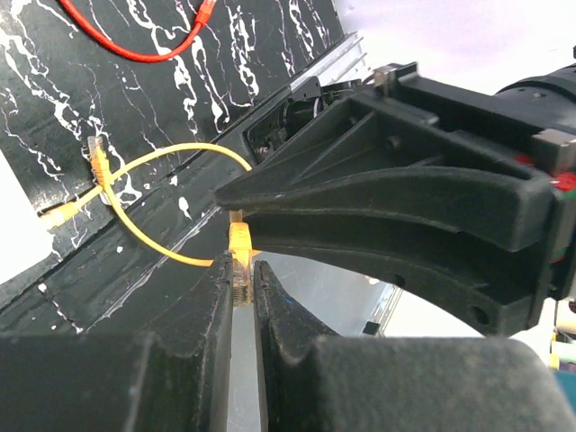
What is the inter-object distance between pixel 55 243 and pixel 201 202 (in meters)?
0.173

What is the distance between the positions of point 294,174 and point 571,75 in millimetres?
116

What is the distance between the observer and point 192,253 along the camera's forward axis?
43.9 centimetres

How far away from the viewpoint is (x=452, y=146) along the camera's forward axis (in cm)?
13.3

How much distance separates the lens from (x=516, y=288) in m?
0.139

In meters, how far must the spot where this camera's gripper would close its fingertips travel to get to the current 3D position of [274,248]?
0.035

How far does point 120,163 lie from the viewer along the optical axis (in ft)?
1.195

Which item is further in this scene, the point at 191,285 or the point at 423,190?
the point at 191,285

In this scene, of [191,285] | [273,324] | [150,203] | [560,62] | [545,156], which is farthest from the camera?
[560,62]

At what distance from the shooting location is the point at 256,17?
51.7cm

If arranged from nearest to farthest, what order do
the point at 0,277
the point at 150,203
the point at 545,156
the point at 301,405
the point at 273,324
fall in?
the point at 301,405 < the point at 273,324 < the point at 545,156 < the point at 0,277 < the point at 150,203

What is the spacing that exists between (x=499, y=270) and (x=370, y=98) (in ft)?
0.272

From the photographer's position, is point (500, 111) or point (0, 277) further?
point (0, 277)

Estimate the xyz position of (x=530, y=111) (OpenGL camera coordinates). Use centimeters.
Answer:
(7.8, 3.4, -13.3)

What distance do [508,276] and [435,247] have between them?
26 millimetres

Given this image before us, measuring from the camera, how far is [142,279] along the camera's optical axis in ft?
1.270

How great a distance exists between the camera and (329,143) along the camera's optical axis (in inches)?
6.84

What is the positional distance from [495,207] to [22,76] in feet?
1.121

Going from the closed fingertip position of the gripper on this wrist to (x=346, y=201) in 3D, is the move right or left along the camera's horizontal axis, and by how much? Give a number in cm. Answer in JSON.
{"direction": "right", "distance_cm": 4.0}

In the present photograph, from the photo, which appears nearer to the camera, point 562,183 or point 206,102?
point 562,183

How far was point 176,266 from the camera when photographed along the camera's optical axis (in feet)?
1.380

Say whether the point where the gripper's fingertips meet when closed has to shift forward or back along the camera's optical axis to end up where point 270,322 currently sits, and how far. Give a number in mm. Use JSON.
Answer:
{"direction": "back", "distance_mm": 65}

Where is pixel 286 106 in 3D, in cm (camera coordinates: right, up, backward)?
(-0.3, 15.5, -55.6)

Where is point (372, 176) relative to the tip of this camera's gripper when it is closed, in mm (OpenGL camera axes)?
(47, 33, 6)

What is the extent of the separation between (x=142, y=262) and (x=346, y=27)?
22.28 inches

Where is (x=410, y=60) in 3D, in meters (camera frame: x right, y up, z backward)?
(0.220, 0.281, -0.729)

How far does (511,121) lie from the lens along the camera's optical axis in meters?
0.129
